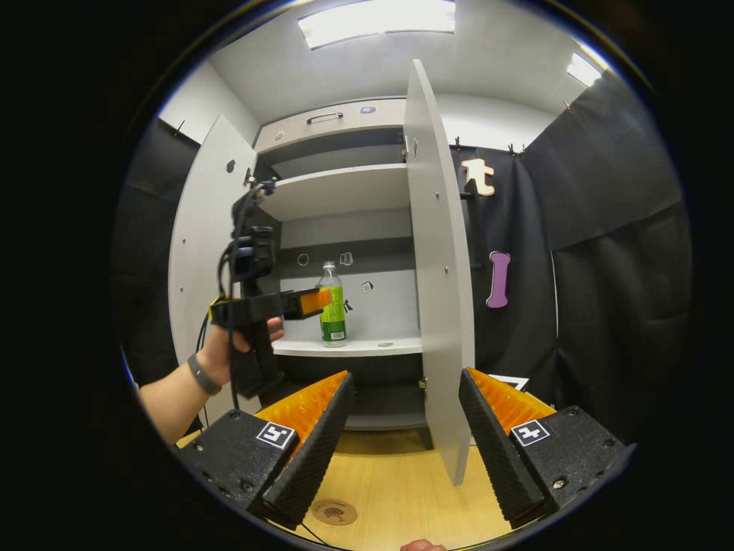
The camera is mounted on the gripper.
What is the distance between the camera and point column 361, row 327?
29 inches

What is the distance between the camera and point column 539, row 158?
31 inches

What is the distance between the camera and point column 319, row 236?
31 inches

